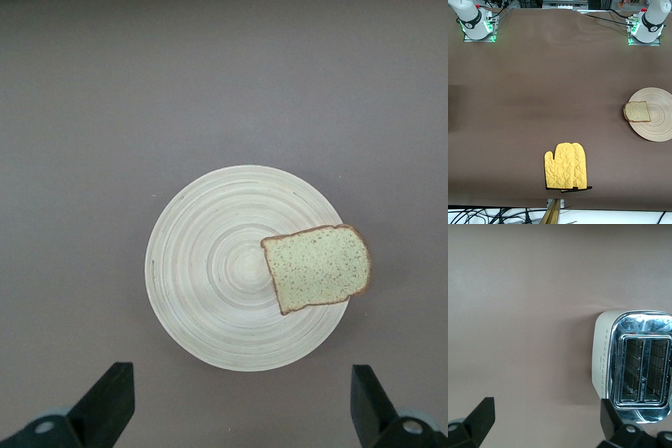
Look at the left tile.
(1) How wide does the bread seen at [321, 267] measure? Measure in metres. Digits only.
Solution: 0.137
(2) Work out how far the plate seen at [212, 276] is from the camera's viewpoint. Measure in metres. Digits only.
Solution: 0.552
